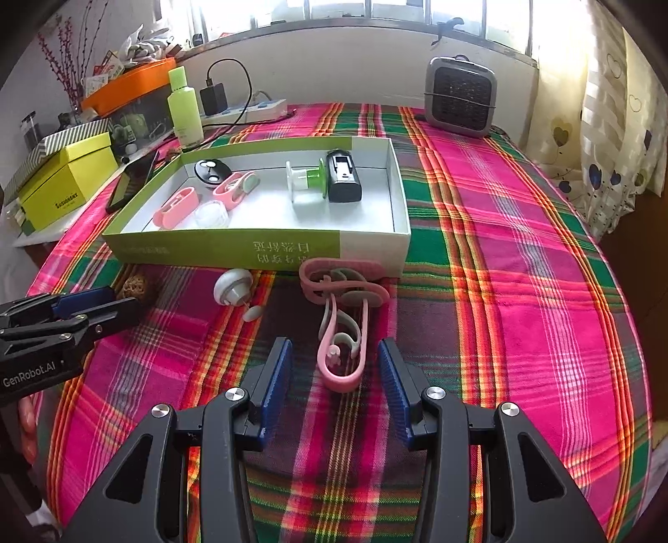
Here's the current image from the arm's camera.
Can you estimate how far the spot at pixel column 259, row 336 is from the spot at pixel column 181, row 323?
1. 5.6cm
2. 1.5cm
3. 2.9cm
1
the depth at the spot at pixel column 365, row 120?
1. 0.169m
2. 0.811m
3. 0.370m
3
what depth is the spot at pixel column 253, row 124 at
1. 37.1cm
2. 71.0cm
1
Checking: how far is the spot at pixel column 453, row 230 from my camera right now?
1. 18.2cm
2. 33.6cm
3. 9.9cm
1
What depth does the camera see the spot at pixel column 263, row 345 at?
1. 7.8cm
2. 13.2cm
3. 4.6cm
2
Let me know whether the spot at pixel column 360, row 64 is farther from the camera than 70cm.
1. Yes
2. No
2
